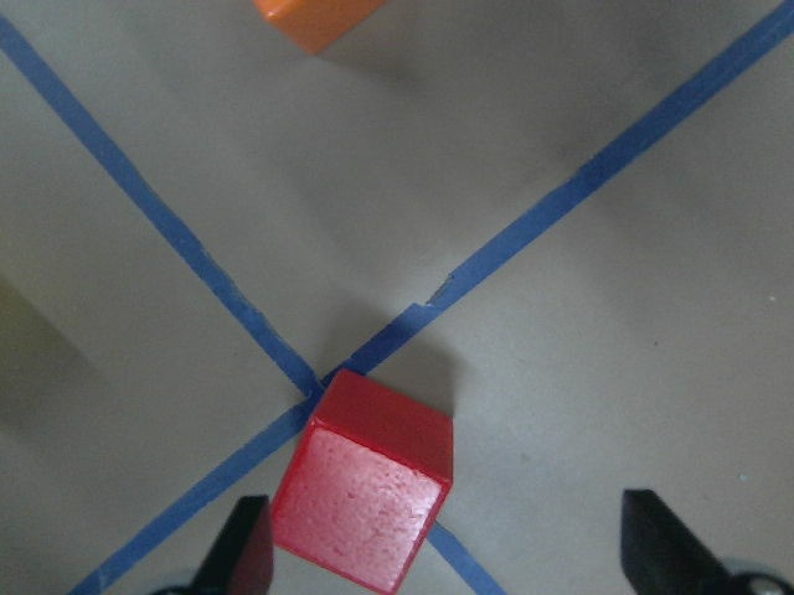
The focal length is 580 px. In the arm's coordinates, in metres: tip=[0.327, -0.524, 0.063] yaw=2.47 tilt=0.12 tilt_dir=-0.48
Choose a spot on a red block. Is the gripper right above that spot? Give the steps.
Red block: pixel (365, 489)
Spot straight below the gripper: (445, 468)
Gap right in the image ~ -0.025 m
Gap up in the image ~ -0.005 m
Image right, in the arm's axes = (cos(yaw), sin(yaw)) = (cos(2.47), sin(2.47)) = (-0.783, 0.622)
Image up, in the arm's axes = (-sin(yaw), cos(yaw)) = (-0.622, -0.783)
Move = gap right * image right + gap up * image up = -0.025 * (-0.783, 0.622) + (-0.005) * (-0.622, -0.783) = (0.023, -0.012) m
New position = tip + move = (0.327, -0.524) + (0.023, -0.012) = (0.350, -0.536) m
Length of the move = sqrt(0.023**2 + (-0.012)**2) = 0.026 m
Lined up (within 0.02 m)? 0.026 >= 0.02, so no
